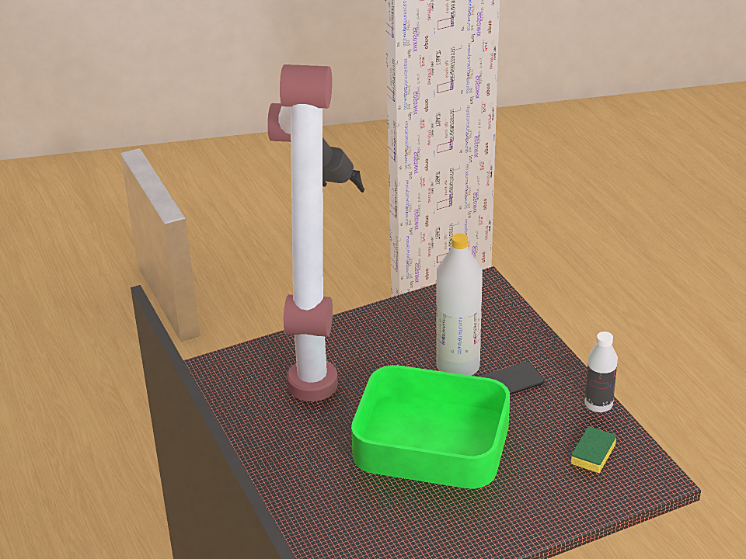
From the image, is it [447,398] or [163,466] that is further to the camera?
[163,466]

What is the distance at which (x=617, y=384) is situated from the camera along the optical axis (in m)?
4.08

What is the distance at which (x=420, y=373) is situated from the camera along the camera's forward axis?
9.029 feet

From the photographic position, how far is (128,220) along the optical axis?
482.1cm

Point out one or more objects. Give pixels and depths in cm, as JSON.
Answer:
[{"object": "sponge", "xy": [594, 449], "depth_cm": 263.0}]

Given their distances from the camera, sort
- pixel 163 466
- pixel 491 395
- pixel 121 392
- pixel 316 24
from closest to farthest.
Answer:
pixel 491 395 → pixel 163 466 → pixel 121 392 → pixel 316 24

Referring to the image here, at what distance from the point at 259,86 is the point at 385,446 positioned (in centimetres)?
279.7

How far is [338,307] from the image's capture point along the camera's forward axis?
4405 mm

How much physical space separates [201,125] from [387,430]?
2.71 m

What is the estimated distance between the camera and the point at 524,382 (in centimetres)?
281.4

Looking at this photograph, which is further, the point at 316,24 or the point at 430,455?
the point at 316,24

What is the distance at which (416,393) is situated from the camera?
9.132ft

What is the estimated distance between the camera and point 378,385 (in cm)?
276.7

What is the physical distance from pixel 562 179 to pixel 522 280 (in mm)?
614

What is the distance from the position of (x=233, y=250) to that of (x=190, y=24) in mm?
869

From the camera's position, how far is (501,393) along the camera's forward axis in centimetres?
271.4

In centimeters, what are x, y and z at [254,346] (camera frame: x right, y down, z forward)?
(-24.4, 13.9, 293.8)

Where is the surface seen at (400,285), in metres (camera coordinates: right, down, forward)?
(0.080, 0.017, 4.107)
